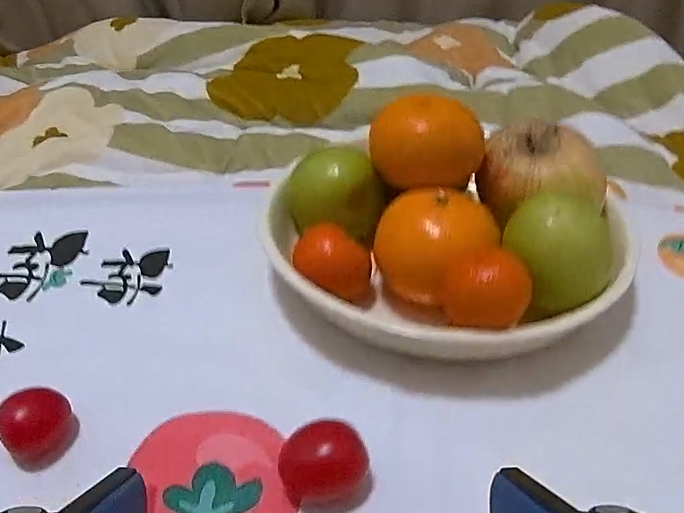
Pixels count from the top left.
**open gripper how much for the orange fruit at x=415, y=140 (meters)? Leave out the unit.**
0.057

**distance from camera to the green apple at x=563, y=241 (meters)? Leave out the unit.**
0.249

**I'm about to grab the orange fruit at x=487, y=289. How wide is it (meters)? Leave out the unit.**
0.037

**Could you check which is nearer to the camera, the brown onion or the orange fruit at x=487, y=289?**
orange fruit

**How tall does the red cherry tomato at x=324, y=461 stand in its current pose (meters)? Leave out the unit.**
0.024

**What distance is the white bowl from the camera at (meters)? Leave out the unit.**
0.251

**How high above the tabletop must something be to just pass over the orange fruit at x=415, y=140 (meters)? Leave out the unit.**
0.083

